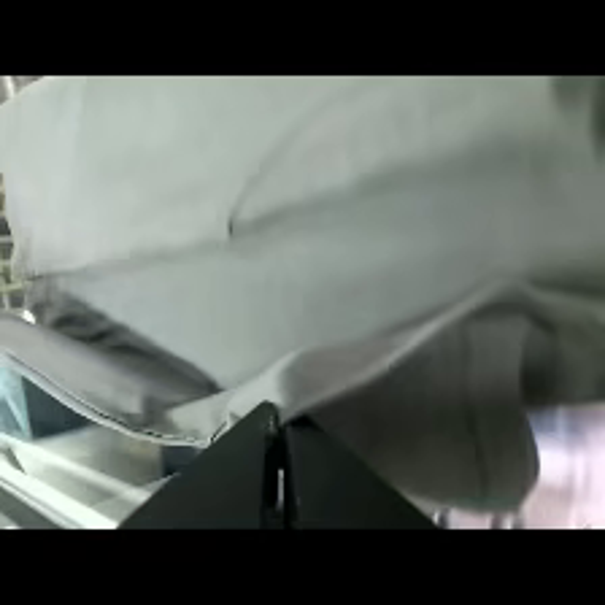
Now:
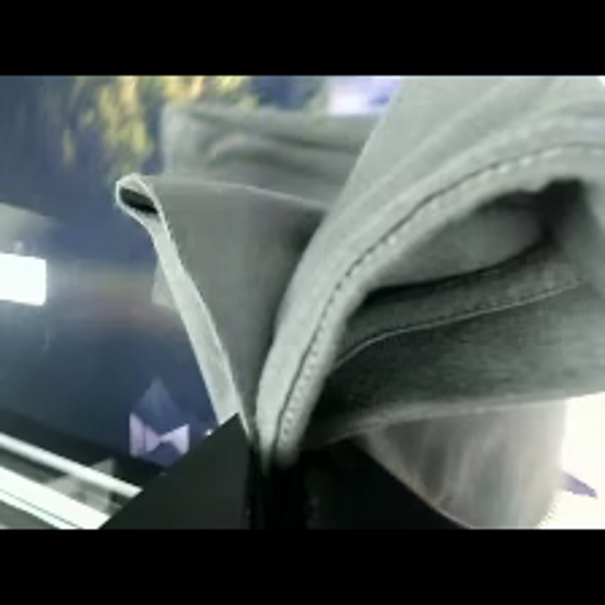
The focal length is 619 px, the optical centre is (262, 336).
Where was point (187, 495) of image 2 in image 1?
on the gripper
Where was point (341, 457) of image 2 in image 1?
on the gripper
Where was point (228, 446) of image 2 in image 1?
on the gripper
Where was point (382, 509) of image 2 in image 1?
on the gripper
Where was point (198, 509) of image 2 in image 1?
on the gripper
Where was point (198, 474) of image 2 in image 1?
on the gripper
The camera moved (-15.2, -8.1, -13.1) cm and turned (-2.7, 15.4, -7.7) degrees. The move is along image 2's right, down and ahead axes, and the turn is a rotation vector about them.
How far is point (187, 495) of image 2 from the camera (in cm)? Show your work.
In image 1: it moves with the camera, so can't triangulate
Depth ~ 13.1 cm
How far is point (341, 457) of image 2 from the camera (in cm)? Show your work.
In image 1: it moves with the camera, so can't triangulate
Depth ~ 15.2 cm
